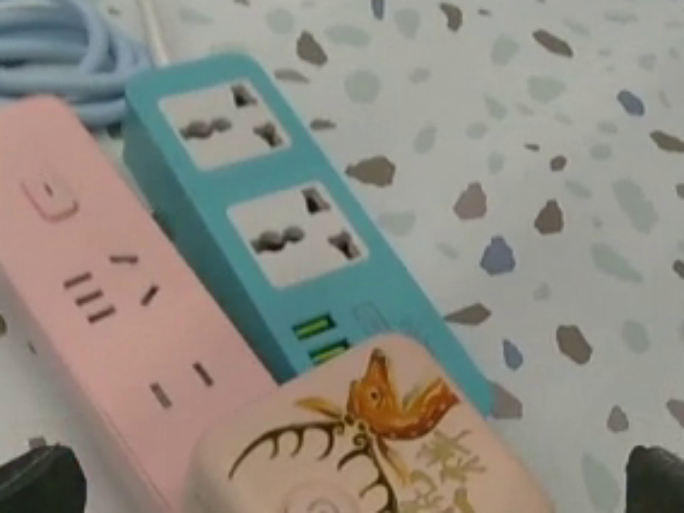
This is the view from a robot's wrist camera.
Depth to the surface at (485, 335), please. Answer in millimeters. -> 314mm
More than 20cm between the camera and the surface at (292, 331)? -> Yep
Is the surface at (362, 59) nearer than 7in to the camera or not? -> Nope
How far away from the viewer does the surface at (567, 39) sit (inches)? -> 16.9in
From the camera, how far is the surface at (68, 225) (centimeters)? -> 26.8cm
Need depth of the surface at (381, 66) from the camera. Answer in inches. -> 15.5in
